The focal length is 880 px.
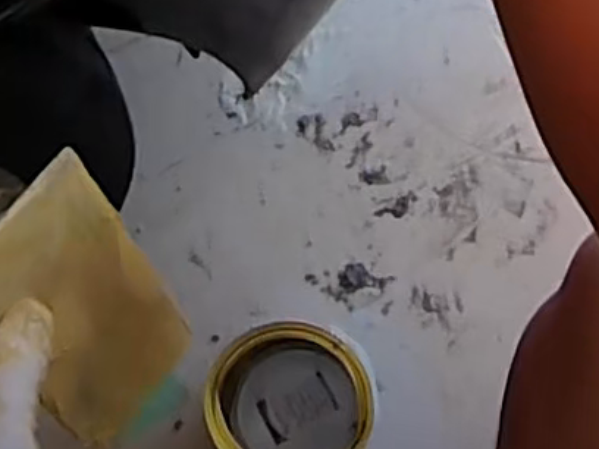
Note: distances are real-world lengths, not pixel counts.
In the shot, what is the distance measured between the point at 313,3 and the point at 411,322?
1.389ft

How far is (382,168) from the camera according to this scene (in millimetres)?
1051

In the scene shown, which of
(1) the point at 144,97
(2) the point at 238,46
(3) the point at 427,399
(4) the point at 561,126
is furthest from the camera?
(1) the point at 144,97

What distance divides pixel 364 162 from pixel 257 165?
12.8 centimetres

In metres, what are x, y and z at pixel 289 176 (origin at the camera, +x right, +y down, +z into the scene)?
(-0.011, -0.057, 1.050)

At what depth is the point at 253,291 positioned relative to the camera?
1.023m

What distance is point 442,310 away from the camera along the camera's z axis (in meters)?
1.002

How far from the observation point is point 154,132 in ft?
3.472

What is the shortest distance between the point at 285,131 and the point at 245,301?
211 mm

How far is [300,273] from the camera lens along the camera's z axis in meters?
1.022

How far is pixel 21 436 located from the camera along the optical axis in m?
0.366

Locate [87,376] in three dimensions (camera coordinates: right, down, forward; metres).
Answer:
(-0.106, 0.076, 0.446)

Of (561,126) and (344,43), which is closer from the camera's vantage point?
(561,126)

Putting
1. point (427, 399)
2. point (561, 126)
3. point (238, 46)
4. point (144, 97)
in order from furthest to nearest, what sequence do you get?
point (144, 97), point (427, 399), point (238, 46), point (561, 126)

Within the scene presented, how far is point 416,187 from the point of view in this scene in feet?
3.427

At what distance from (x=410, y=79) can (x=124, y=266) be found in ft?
2.304

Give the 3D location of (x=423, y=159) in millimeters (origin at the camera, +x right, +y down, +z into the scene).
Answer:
(148, -78, 1053)

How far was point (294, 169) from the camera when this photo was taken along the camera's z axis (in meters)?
1.053

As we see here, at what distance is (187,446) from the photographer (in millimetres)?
961

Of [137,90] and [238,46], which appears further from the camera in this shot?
[137,90]

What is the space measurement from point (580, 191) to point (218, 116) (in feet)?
2.348

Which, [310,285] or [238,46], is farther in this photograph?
[310,285]

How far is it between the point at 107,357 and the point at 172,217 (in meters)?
0.588
